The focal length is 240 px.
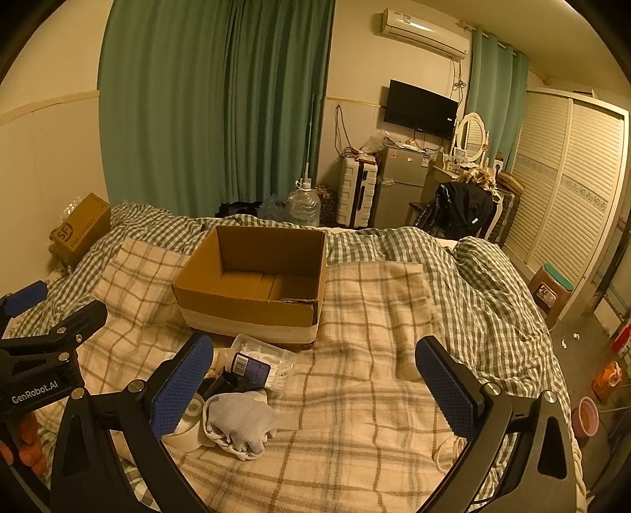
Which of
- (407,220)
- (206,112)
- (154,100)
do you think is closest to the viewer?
(154,100)

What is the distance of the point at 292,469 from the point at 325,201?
6.773 feet

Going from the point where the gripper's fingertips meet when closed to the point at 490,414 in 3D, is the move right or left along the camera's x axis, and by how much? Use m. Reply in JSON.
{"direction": "right", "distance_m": 0.051}

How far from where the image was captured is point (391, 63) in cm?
159.2

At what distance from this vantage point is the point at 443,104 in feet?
5.632

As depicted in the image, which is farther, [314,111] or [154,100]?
[314,111]

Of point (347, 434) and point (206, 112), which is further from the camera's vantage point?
point (206, 112)

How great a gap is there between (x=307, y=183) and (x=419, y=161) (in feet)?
3.189

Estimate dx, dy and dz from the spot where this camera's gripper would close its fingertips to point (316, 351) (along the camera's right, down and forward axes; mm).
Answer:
(2, 100, 238)

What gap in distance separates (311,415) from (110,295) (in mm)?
443

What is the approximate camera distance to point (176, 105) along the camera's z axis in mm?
1068

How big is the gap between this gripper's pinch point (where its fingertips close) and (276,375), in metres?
0.206

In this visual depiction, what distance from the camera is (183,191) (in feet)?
4.690

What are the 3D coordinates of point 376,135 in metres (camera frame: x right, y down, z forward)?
(0.575, -1.199, 1.998)

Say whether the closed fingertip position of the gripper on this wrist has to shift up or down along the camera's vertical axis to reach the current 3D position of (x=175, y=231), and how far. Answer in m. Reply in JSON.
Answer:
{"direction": "up", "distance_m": 0.125}

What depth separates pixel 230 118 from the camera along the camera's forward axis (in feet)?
5.752

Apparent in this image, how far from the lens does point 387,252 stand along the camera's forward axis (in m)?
0.553

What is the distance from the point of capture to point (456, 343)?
35.5cm

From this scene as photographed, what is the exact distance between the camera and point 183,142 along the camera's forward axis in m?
1.288

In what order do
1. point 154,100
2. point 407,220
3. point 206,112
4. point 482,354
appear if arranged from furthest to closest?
point 407,220
point 206,112
point 154,100
point 482,354

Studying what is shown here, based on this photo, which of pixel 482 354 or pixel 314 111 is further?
pixel 314 111

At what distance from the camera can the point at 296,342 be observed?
35.6cm

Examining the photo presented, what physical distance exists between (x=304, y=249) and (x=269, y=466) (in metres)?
0.371

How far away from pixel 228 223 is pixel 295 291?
297mm

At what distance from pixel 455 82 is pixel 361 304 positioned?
2.577 metres

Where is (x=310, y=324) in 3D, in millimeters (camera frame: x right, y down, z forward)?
(-5, 82, 328)

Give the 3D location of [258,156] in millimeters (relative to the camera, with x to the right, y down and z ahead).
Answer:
(-528, -1021, 2104)
